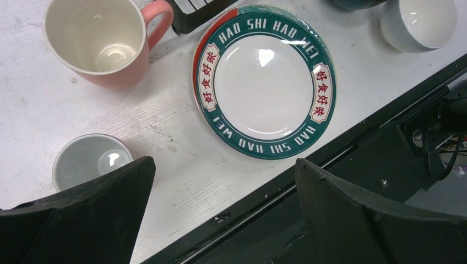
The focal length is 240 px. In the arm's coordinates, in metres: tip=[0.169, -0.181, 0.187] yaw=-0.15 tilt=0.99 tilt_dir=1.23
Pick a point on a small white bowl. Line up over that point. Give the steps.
Small white bowl: at (94, 154)
Where the gripper would land: (193, 157)
Gap right in the picture ≈ -0.115 m
Gap up in the picture ≈ 0.003 m
Picture right, in the arm's axes = (cos(yaw), sin(yaw)) = (cos(-0.15), sin(-0.15)) = (0.989, -0.149)
Picture up, in the arm's axes = (-sin(yaw), cos(yaw)) = (0.149, 0.989)
Move = gap right × picture right + gap up × picture up = -0.115 × (0.989, -0.149) + 0.003 × (0.149, 0.989) = (-0.113, 0.020) m
Goal = tip + move = (0.169, -0.181) + (-0.113, 0.020) = (0.056, -0.161) m
Distance to move = √((-0.113)² + 0.020²) = 0.115 m
Lined up before moving (within 0.02 m)? 0.115 ≥ 0.02, so no
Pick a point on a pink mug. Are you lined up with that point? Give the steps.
Pink mug: at (101, 44)
Where the gripper would land: (193, 157)
Gap right in the picture ≈ -0.116 m
Gap up in the picture ≈ 0.136 m
Picture right, in the arm's axes = (cos(yaw), sin(yaw)) = (cos(-0.15), sin(-0.15)) = (0.989, -0.149)
Picture up, in the arm's axes = (-sin(yaw), cos(yaw)) = (0.149, 0.989)
Move = gap right × picture right + gap up × picture up = -0.116 × (0.989, -0.149) + 0.136 × (0.149, 0.989) = (-0.094, 0.152) m
Goal = tip + move = (0.169, -0.181) + (-0.094, 0.152) = (0.075, -0.029) m
Distance to move = √((-0.094)² + 0.152²) = 0.179 m
Lined up (within 0.02 m)? 0.179 ≥ 0.02, so no
